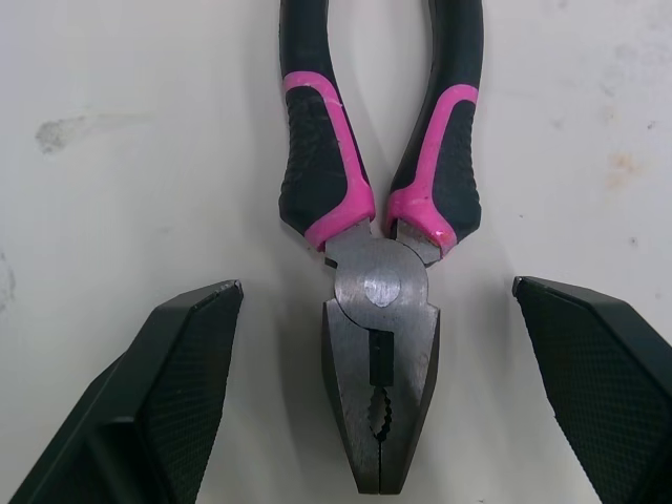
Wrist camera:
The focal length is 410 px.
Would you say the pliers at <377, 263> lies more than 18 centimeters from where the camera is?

no

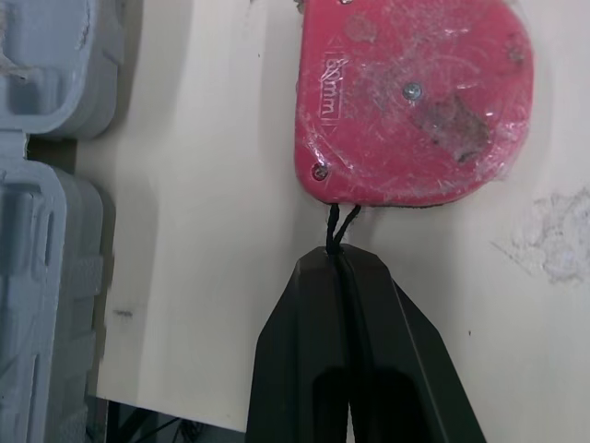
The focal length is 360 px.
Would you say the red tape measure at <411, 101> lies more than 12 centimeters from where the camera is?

no

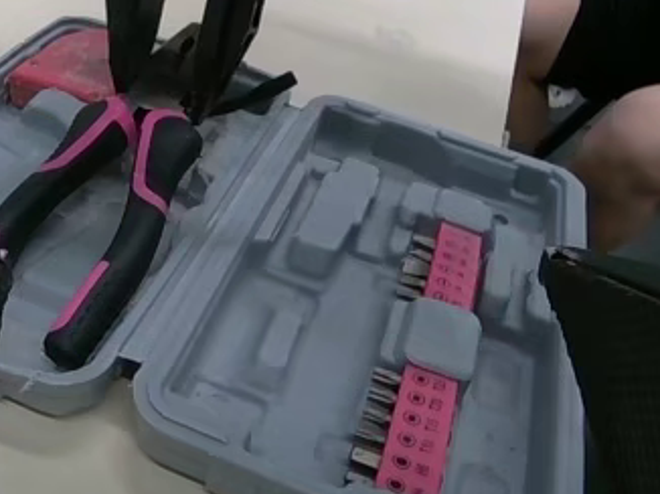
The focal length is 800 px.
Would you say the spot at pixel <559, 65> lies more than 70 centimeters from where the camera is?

yes

